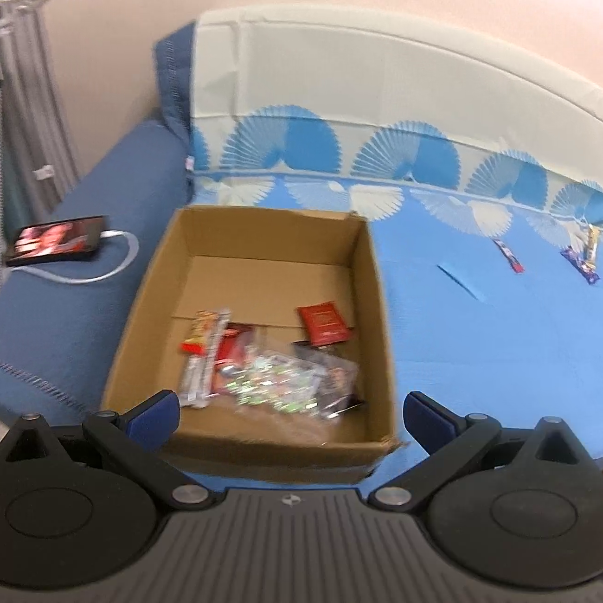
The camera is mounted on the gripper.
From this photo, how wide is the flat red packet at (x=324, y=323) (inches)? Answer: ~2.2 inches.
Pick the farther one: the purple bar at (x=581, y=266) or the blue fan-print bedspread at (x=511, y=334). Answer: The purple bar.
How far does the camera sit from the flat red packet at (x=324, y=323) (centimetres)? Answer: ~47.0 centimetres.
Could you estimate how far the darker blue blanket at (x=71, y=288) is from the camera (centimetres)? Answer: ~34.8 centimetres.
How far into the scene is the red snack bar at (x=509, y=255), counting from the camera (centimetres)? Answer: ~63.8 centimetres.
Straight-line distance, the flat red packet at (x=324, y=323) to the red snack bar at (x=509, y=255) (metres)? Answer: ~0.475 metres.
